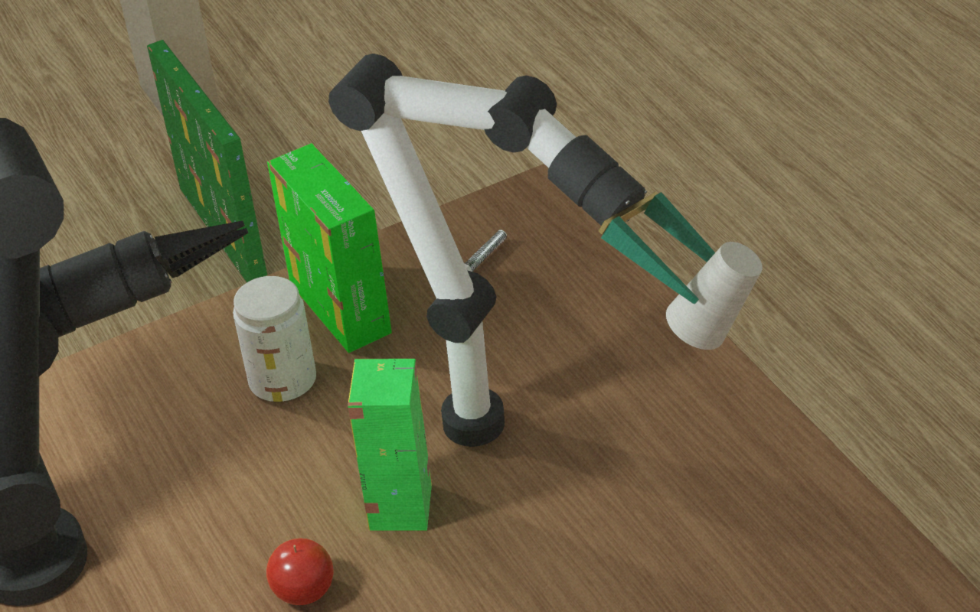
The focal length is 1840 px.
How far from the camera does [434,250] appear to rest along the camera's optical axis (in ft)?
6.73

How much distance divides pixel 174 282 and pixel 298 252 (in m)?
1.41

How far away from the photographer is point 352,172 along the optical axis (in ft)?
12.96

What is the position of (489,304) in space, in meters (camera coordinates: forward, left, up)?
(2.115, 0.000, 0.002)

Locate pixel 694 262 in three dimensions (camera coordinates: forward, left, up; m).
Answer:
(3.667, -0.409, 0.088)

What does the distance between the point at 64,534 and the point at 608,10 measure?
2.54 metres

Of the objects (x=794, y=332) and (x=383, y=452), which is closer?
(x=383, y=452)

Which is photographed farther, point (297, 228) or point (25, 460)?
point (297, 228)

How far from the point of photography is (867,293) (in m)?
3.57

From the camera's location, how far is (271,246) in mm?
3787

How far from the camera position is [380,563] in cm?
210.4

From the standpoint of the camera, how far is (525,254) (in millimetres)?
2482

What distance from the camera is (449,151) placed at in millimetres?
3984

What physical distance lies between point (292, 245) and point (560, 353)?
37.6 centimetres

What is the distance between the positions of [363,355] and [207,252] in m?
0.41

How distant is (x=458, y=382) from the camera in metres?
2.18
